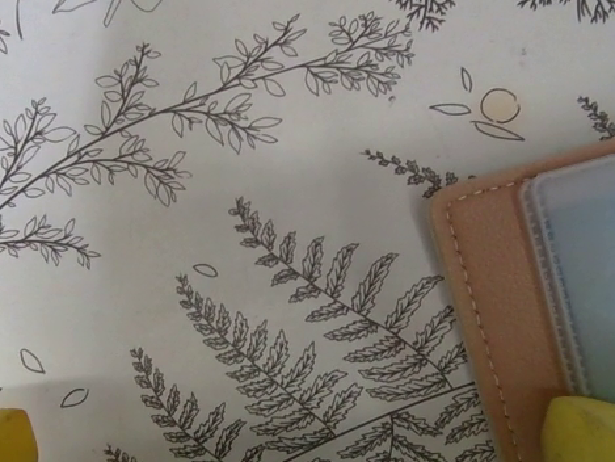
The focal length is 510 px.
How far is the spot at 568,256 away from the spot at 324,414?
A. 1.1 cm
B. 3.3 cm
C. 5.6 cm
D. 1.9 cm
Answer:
C. 5.6 cm
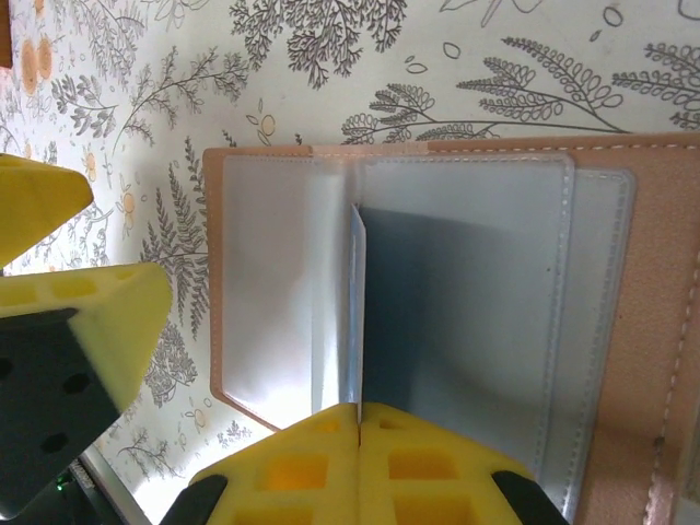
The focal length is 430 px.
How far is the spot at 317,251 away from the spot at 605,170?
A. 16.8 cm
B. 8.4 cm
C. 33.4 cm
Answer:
B. 8.4 cm
